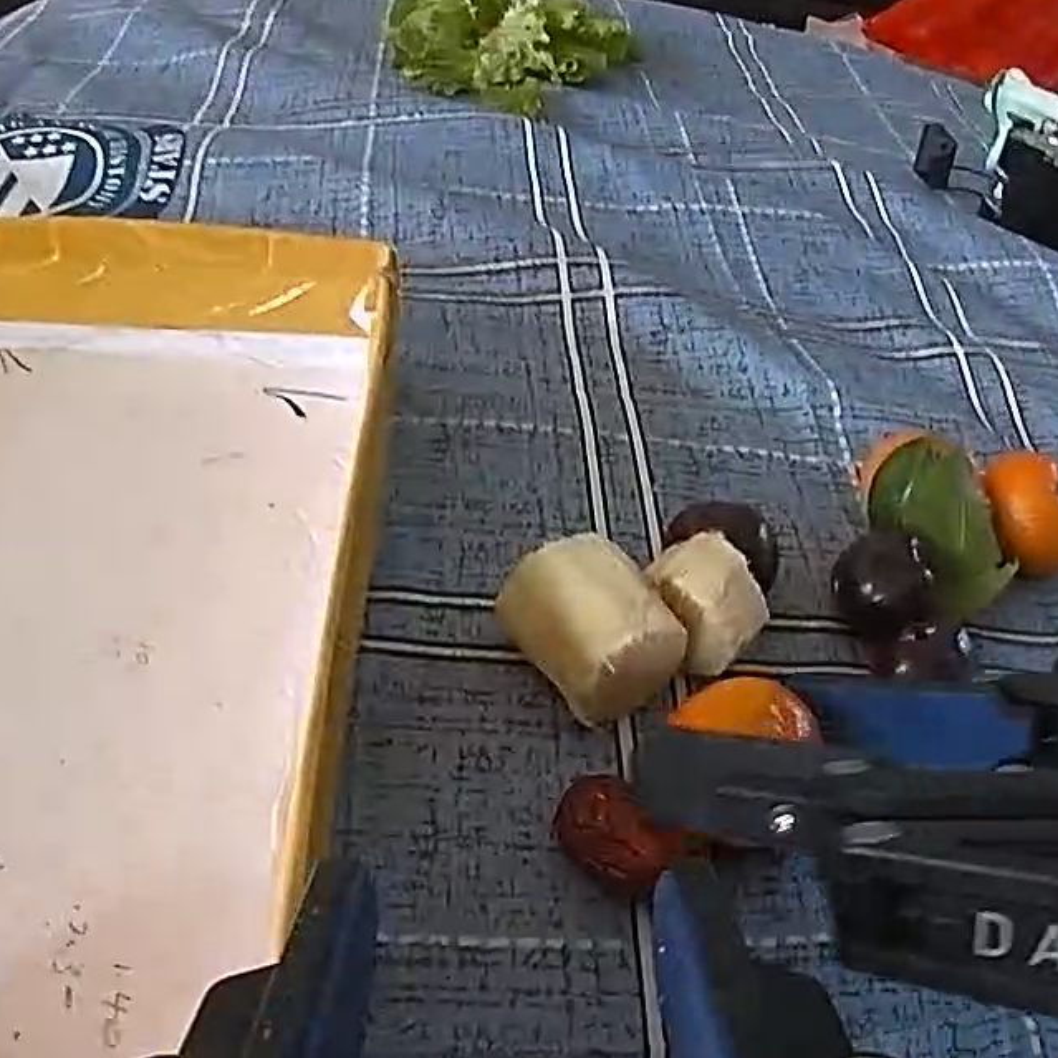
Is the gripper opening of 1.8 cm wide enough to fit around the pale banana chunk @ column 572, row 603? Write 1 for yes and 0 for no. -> 0
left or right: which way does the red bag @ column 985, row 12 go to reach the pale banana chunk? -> Left.
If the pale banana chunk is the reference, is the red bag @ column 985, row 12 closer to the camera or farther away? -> Farther.
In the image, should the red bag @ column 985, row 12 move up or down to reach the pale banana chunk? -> Down.
